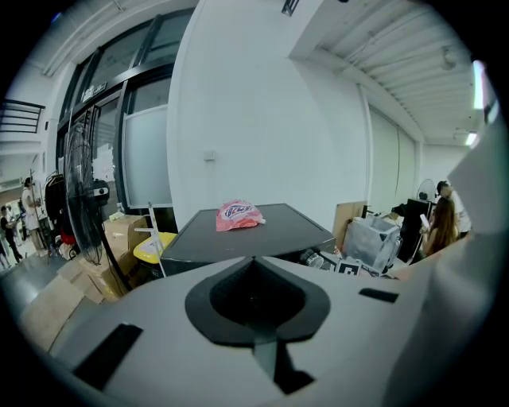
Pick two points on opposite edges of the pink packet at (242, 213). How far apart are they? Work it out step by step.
Actual size ~ 21.4 cm
Edges: (216, 217), (258, 211)
Size in the image = sqrt((258 - 216)**2 + (217 - 211)**2) = 42 px
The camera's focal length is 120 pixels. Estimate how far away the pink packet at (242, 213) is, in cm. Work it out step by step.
Depth = focal length * actual size / size in the image = 120 * 21.4 / 42 = 61.1 cm
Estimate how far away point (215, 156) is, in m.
0.961
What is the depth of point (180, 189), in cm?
96.2
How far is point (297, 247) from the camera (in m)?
0.343
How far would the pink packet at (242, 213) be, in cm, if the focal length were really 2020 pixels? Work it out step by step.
Depth = focal length * actual size / size in the image = 2020 * 21.4 / 42 = 1029.2 cm
